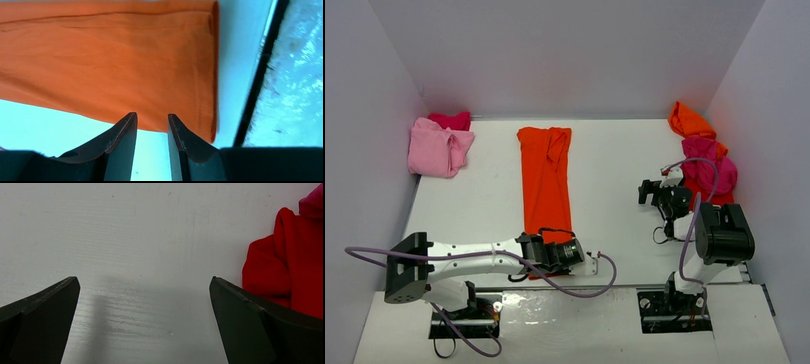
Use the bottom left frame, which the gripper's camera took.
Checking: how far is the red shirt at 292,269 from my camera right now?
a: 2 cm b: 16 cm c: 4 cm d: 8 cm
b: 16 cm
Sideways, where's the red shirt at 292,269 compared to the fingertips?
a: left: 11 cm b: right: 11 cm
b: right: 11 cm
